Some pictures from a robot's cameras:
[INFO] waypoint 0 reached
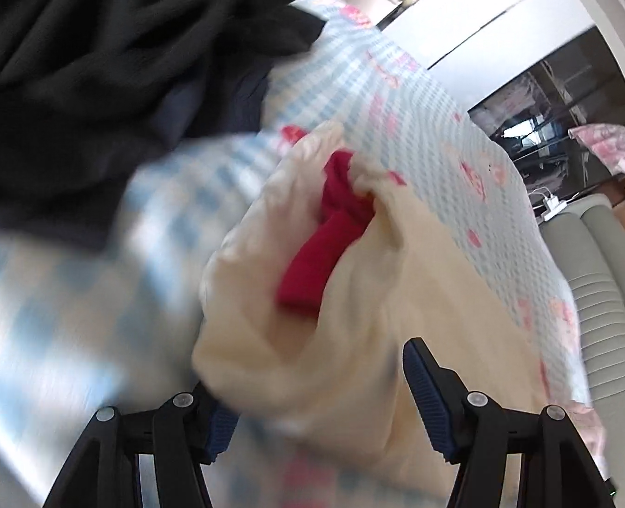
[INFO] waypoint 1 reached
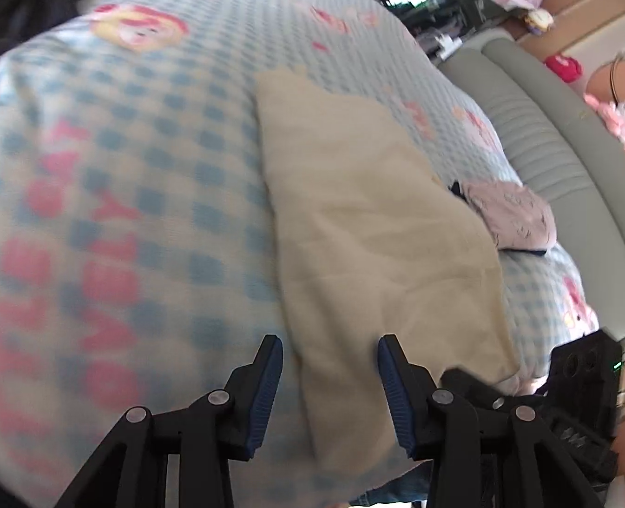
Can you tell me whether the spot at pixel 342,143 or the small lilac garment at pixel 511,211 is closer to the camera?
the spot at pixel 342,143
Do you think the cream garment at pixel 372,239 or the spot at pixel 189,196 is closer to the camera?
the spot at pixel 189,196
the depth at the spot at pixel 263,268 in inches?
approximately 5.8 inches
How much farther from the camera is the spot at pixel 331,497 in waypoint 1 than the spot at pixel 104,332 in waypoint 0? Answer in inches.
1.7 inches
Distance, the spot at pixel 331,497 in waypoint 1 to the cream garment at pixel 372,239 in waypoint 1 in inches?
approximately 6.1 inches
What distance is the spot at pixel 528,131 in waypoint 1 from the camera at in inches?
approximately 29.7 inches
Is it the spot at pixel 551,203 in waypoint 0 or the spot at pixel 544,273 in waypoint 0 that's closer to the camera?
the spot at pixel 544,273 in waypoint 0
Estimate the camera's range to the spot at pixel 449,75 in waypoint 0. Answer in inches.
approximately 58.4 inches
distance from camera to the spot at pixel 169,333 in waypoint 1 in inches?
approximately 4.1 inches
